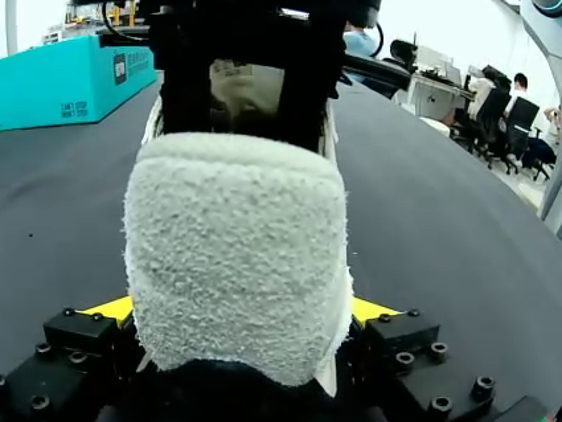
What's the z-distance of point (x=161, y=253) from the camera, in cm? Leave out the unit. 5
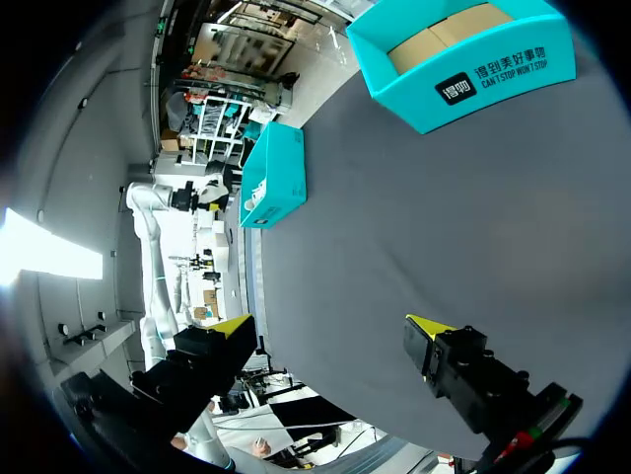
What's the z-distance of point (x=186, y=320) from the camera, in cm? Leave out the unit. 123
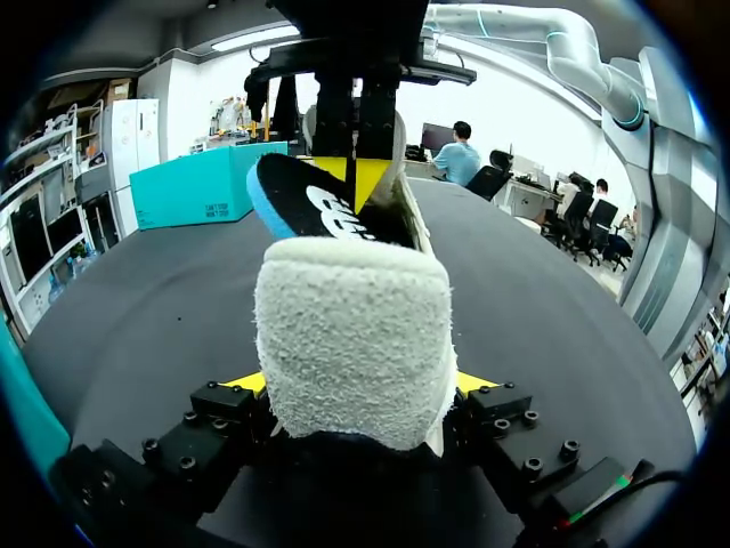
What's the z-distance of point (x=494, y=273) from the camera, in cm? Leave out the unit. 28
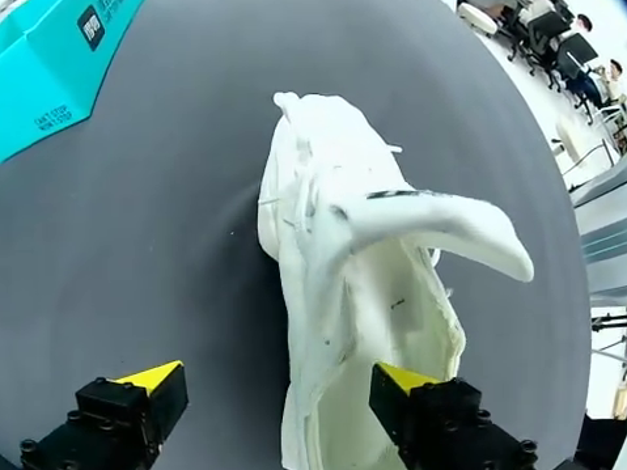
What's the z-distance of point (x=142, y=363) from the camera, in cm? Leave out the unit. 16
